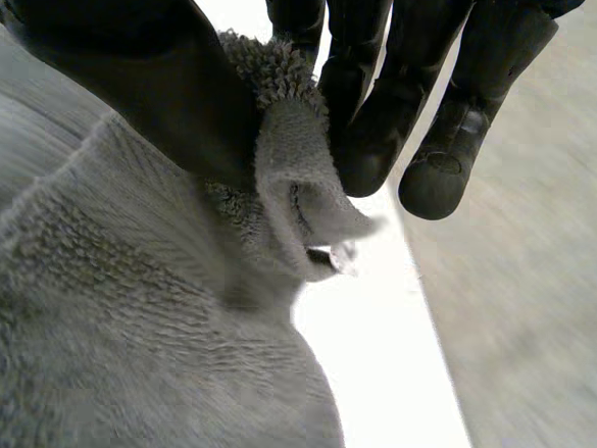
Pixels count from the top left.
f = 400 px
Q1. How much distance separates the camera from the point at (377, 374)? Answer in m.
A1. 0.383 m

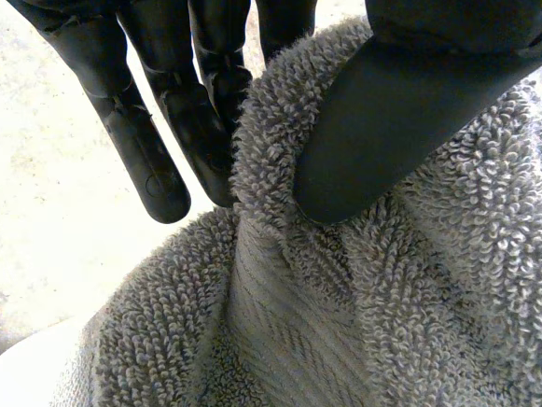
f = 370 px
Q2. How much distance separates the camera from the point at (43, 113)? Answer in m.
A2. 0.567 m

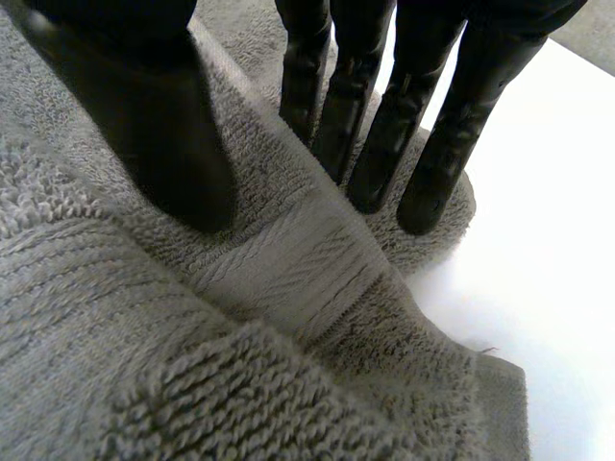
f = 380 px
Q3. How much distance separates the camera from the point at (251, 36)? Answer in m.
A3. 0.228 m

